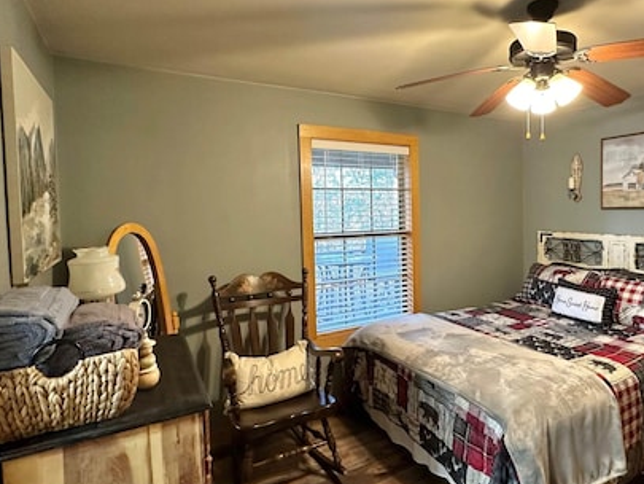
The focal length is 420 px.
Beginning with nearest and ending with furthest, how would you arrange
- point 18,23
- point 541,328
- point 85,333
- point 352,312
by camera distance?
point 85,333, point 18,23, point 541,328, point 352,312

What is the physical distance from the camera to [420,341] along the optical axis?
2447mm

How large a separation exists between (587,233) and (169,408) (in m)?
3.41

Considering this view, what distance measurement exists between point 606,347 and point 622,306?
0.61m

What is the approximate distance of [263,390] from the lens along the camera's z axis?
2.37m

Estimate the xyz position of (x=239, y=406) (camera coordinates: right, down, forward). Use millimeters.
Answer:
(-408, 859, 2303)

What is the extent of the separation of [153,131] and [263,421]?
1.73 metres

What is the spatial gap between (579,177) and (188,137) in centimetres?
306

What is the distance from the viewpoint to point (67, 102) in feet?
7.86

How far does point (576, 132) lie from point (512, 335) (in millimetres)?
1969

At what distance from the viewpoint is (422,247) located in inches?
133

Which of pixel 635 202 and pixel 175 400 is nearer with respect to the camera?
pixel 175 400

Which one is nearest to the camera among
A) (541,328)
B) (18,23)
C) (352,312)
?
(18,23)

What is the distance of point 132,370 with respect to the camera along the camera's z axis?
1073 millimetres

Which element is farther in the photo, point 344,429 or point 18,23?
point 344,429

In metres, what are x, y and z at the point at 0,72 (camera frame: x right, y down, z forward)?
(-0.94, -0.51, 1.38)

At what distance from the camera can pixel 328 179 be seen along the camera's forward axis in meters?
3.09

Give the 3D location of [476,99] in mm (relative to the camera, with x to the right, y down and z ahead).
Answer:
(1202, -1099, 3026)

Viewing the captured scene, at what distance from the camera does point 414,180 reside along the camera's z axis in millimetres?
3286

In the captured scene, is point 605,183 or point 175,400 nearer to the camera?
point 175,400

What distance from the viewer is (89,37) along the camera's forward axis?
212 centimetres

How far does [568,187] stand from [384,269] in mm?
1802

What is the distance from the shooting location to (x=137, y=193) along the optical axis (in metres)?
2.57
